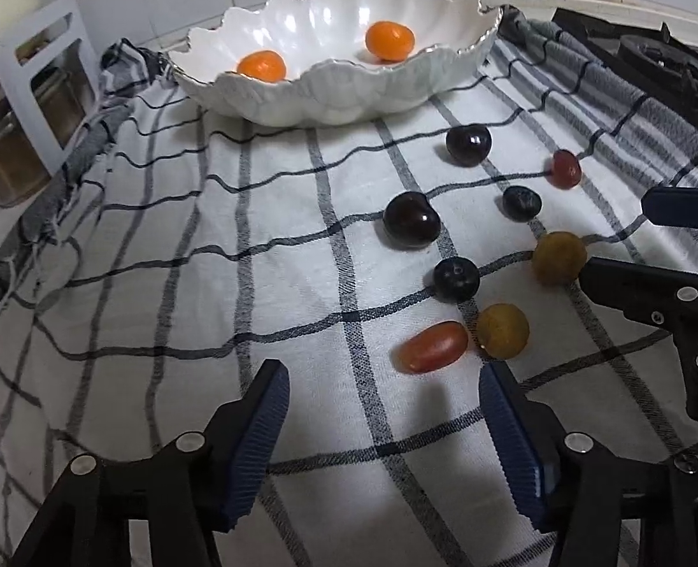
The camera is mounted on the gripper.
depth of the point at 266,29 (millimetres): 351
viewer distance to the point at 695,303 (millimetres): 77
farther one between the point at 372,269 and the point at 569,271: point at 372,269
the point at 646,427 distance to camera (millimetres): 122
viewer distance to the point at 73,188 (millimetres): 277
sensor-to-point at 695,391 distance (millimetres): 67
true distance the point at 646,427 to the point at 266,29 (millimetres): 461
true distance the point at 695,391 to the point at 73,188 (millimetres): 408
